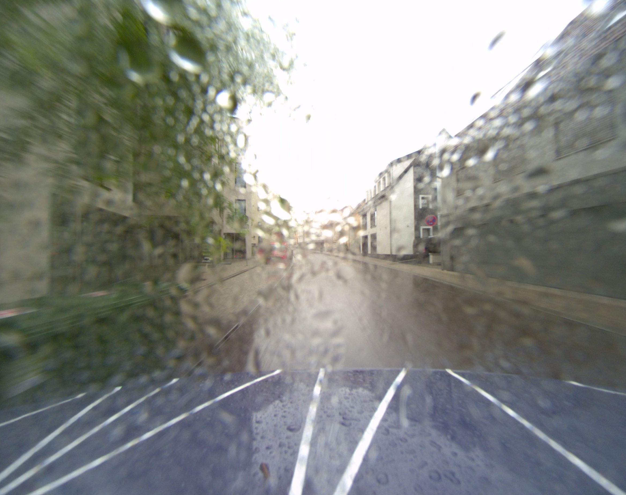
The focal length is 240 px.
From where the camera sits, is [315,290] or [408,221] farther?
[408,221]

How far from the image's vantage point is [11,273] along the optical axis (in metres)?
5.32

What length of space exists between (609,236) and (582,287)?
148 centimetres

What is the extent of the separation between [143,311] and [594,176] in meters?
9.90

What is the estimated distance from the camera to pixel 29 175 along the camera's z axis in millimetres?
2767

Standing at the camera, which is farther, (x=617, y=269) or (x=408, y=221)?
(x=408, y=221)

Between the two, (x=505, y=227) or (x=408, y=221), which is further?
(x=408, y=221)

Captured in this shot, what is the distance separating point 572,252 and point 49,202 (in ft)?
35.4

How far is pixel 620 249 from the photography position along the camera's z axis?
5.50 m

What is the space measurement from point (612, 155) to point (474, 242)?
17.7 ft

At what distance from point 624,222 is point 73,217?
1018 cm

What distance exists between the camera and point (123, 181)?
3.18 metres

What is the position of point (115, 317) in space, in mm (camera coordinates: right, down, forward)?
(-1819, 643, 2349)

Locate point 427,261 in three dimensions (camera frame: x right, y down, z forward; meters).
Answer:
(8.96, 1.07, 18.81)

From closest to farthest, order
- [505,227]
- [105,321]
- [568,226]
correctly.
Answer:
1. [105,321]
2. [568,226]
3. [505,227]

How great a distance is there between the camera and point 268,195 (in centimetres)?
4866

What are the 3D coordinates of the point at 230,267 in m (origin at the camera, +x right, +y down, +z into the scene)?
(-5.33, 1.30, 16.16)

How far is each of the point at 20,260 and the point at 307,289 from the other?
7.28 m

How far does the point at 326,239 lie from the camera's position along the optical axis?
196ft

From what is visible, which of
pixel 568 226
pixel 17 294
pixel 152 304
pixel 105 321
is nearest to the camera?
pixel 105 321

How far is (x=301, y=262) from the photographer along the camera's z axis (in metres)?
23.0

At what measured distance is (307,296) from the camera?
8.11 meters

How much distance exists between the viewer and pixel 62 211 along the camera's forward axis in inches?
105
